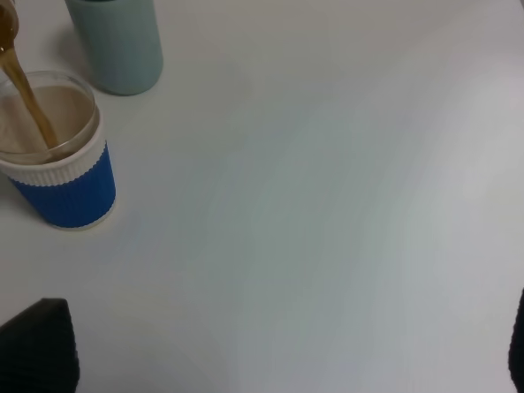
Question: Is the gripper's right side, from the camera's view, the side facing the teal cup at (117, 46)? Return JSON.
Answer: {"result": "no"}

Question: True or false: from the camera, it is false that the teal cup at (117, 46) is left of the thin brown stream at (26, 99)? Return JSON.
Answer: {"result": "true"}

